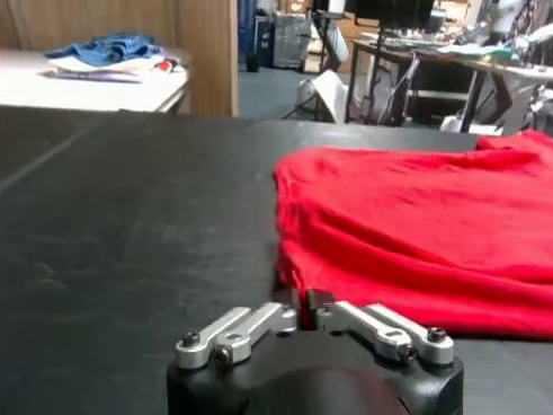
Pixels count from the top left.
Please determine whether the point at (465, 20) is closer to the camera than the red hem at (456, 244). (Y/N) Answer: N
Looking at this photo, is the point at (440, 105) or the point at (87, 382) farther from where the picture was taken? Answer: point at (440, 105)
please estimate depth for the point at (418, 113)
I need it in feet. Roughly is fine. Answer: 13
